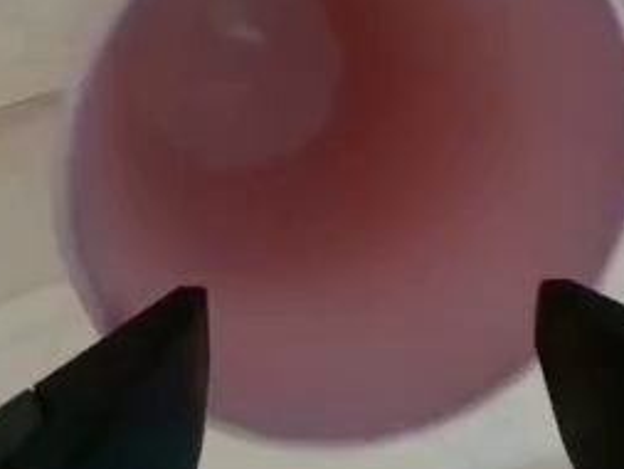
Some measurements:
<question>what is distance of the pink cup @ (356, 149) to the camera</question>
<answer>It's roughly 7.1 in from the lens.</answer>
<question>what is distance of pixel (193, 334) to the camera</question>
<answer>It's roughly 3.7 in from the lens.</answer>
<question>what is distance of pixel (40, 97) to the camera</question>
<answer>It's roughly 6.9 in from the lens.</answer>
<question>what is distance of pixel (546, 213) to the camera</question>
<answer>It's roughly 5.3 in from the lens.</answer>
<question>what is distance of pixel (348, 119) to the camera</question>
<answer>It's roughly 7.4 in from the lens.</answer>
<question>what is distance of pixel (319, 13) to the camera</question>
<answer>It's roughly 7.4 in from the lens.</answer>
